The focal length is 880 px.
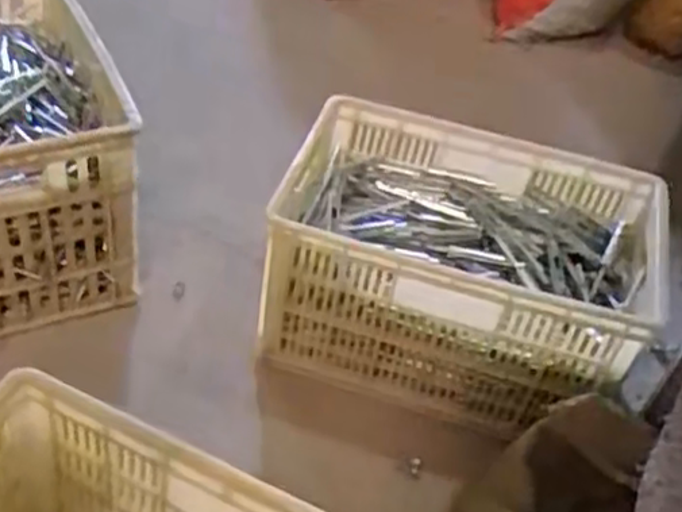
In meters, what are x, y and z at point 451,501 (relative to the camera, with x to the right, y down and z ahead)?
(0.131, 0.294, 1.061)

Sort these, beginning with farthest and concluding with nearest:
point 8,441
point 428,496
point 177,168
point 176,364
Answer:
point 177,168
point 176,364
point 428,496
point 8,441

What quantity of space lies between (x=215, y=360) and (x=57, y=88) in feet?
1.41

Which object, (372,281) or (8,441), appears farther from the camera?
(372,281)

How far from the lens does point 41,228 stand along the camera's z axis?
1048 mm

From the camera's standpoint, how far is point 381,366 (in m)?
1.14

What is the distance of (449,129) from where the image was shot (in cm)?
119.7

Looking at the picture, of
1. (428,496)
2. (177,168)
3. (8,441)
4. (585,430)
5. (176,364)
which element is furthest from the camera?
(177,168)

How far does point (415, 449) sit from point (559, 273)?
0.30 metres

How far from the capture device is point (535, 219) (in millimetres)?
1229

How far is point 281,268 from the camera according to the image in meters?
1.06

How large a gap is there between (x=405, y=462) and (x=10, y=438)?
489 millimetres

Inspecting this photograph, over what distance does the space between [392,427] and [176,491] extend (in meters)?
0.39

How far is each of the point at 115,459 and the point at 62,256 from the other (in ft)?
1.24

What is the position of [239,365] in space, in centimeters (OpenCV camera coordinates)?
(-13.5, 14.6, 115.6)

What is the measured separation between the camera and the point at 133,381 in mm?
1217

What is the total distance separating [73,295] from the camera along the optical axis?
1.12 meters

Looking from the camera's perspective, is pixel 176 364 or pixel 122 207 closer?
pixel 122 207

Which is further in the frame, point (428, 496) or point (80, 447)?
point (428, 496)

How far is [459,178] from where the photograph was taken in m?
1.24

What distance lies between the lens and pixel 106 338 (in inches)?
48.41

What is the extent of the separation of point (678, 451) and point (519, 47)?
1745 millimetres

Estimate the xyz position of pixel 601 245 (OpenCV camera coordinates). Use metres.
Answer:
(0.341, -0.014, 1.201)
